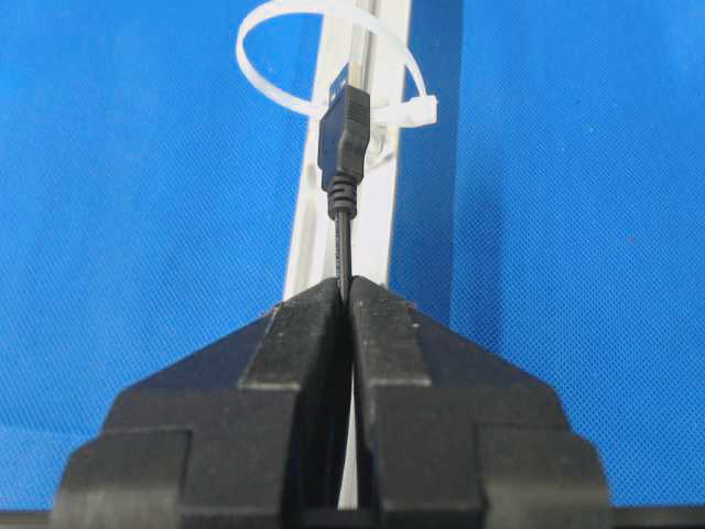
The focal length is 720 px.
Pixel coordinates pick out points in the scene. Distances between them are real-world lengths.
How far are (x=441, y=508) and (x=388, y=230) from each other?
149 millimetres

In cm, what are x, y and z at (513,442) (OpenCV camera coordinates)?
(1.6, 1.7, 7.1)

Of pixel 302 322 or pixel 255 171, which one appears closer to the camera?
pixel 302 322

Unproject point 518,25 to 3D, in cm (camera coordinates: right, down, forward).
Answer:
(6.6, -9.6, 27.6)

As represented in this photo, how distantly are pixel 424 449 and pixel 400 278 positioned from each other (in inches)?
6.28

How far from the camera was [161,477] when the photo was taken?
0.07m

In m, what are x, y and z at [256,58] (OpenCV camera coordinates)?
(-0.034, -0.080, 0.265)

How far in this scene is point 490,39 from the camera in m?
0.27

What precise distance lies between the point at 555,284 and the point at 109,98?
16.7cm

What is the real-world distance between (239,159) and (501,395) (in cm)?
18.4

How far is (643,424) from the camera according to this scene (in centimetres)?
21.2

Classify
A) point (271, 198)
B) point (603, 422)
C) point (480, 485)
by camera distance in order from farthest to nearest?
point (271, 198)
point (603, 422)
point (480, 485)

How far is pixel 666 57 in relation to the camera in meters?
0.27

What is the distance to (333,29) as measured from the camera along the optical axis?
0.24 meters

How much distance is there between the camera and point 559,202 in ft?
0.80

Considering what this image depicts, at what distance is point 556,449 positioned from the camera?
2.75 inches

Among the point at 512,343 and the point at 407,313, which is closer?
the point at 407,313

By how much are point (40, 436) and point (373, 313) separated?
0.13m

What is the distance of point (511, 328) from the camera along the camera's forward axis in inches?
8.77

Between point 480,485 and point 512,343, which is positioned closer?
point 480,485

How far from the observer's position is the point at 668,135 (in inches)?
10.12

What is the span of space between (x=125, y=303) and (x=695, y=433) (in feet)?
0.58

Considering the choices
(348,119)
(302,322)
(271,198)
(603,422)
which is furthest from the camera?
(271,198)
